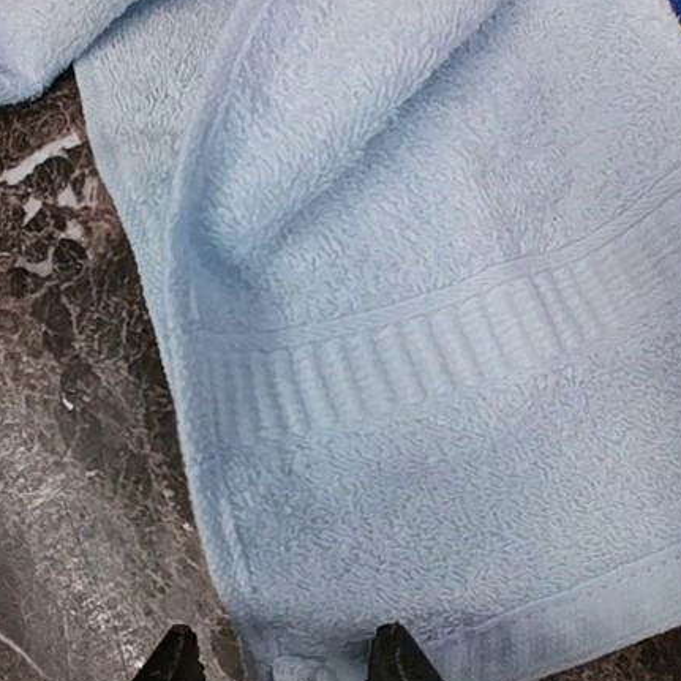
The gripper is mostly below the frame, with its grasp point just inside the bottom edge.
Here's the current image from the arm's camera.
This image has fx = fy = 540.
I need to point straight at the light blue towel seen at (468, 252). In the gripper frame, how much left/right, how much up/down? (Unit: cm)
3.7 cm to the right; 6.5 cm up

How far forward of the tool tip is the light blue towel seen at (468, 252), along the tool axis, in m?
0.044 m

